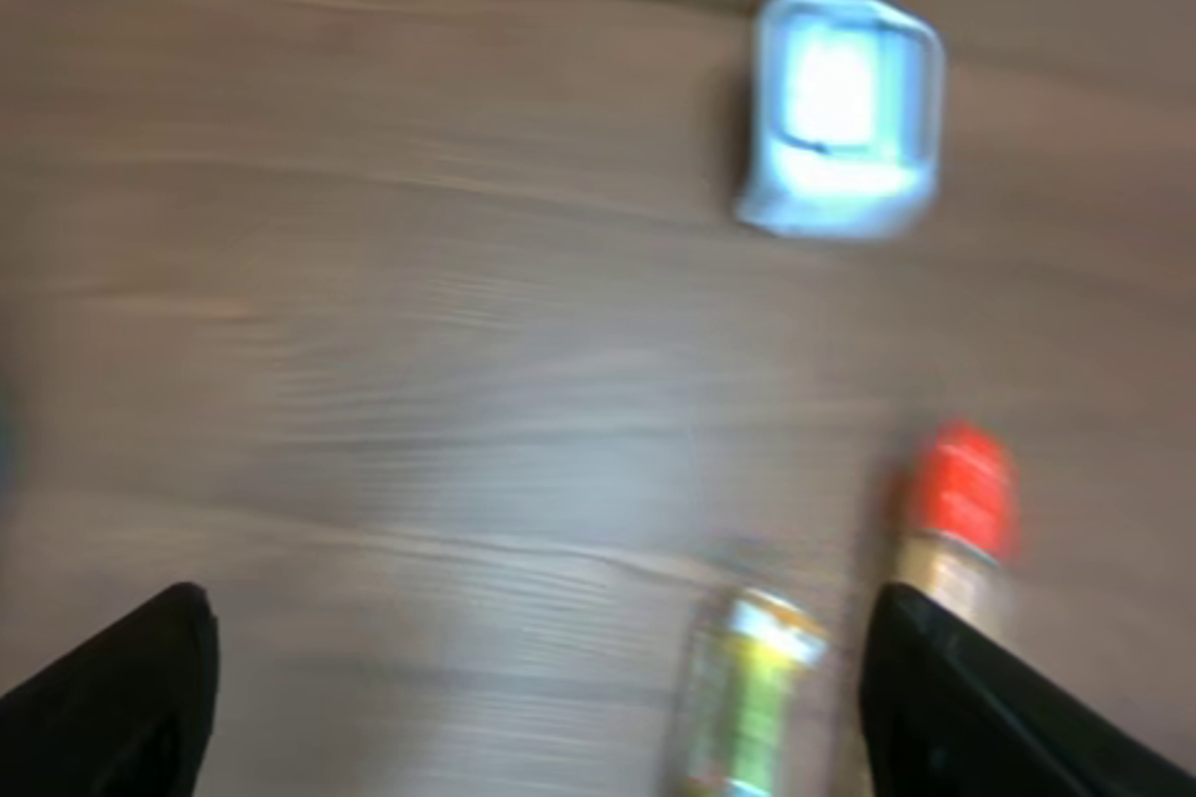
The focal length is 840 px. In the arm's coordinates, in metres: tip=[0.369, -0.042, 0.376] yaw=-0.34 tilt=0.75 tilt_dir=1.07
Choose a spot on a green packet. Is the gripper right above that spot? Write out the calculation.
Green packet: at (744, 681)
Going straight down, the gripper lands at: (417, 587)
Error right in the image ~ 0.165 m
Error up in the image ~ -0.044 m
Image right, in the arm's axes = (cos(yaw), sin(yaw)) = (cos(-0.34), sin(-0.34)) = (0.943, -0.333)
Image up, in the arm's axes = (-sin(yaw), cos(yaw)) = (0.333, 0.943)
Move = error right * image right + error up * image up = 0.165 * (0.943, -0.333) + (-0.044) * (0.333, 0.943) = (0.141, -0.096) m
Target = tip + move = (0.369, -0.042) + (0.141, -0.096) = (0.510, -0.138) m
Distance to move = sqrt(0.141**2 + (-0.096)**2) = 0.171 m
Lined up (within 0.02 m)? 0.171 >= 0.02, so no
